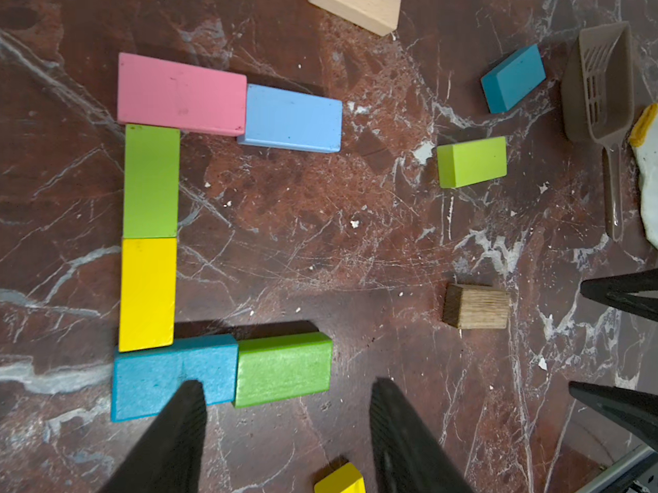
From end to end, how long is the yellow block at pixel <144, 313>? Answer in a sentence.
In the real world, the longest dimension of the yellow block at pixel <144, 313> is about 2 in.
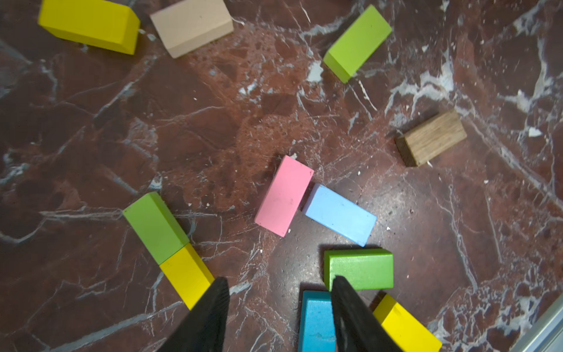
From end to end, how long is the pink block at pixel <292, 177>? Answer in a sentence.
In the real world, the longest dimension of the pink block at pixel <292, 177> is about 2 in.
